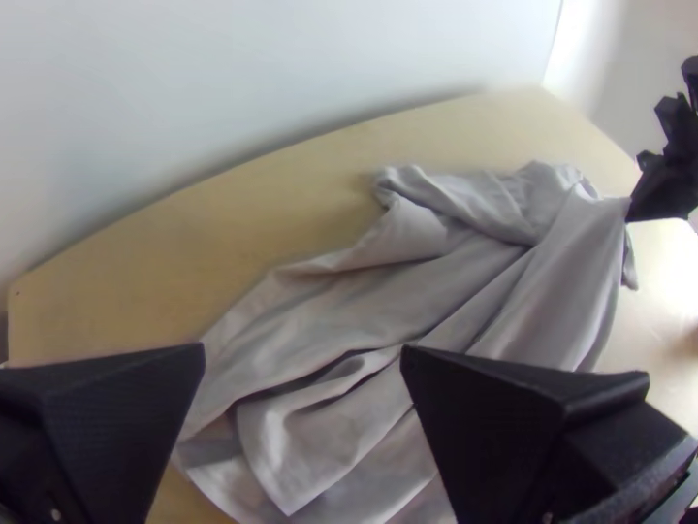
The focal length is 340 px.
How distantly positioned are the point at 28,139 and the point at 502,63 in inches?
42.10

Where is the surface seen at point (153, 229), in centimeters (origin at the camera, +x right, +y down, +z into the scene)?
(-24.4, -4.3, 36.9)

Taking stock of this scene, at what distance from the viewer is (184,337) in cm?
29.4

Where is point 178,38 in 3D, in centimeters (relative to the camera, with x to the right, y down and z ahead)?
(-21.8, -31.1, 33.8)

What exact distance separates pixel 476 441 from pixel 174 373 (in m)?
0.079

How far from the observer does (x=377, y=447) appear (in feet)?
0.819

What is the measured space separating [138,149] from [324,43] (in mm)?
350

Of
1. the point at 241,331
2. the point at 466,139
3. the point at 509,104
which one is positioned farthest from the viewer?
the point at 509,104

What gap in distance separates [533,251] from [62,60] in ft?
2.001

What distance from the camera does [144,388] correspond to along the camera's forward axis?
6.3cm

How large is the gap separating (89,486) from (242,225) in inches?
14.07

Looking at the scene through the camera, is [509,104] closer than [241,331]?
No

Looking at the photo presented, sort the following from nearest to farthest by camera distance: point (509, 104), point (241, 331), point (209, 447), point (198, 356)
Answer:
1. point (198, 356)
2. point (209, 447)
3. point (241, 331)
4. point (509, 104)

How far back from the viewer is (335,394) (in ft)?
0.818

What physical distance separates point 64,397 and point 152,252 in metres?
0.364

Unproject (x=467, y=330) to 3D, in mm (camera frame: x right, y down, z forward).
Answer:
(112, 62, 294)

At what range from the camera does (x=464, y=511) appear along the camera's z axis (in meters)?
0.064

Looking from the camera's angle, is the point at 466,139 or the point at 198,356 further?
the point at 466,139

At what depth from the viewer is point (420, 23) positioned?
1.747 feet

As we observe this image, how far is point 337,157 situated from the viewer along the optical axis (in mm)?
454

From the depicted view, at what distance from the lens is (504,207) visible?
0.369m

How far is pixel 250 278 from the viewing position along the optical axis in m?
0.338
